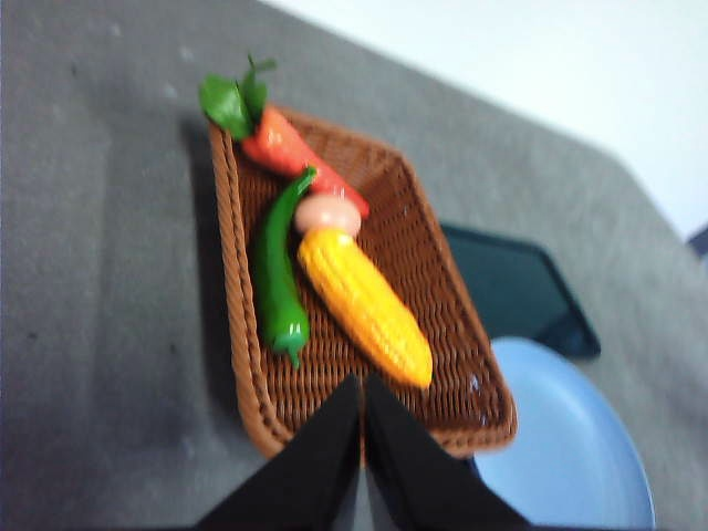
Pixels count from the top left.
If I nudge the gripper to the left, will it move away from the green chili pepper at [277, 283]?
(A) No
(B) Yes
A
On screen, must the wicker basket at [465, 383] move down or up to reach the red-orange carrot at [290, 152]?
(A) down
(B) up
B
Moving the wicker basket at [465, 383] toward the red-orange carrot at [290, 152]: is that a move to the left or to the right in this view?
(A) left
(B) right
A
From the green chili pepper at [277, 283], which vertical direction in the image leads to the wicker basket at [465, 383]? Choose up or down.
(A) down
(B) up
A
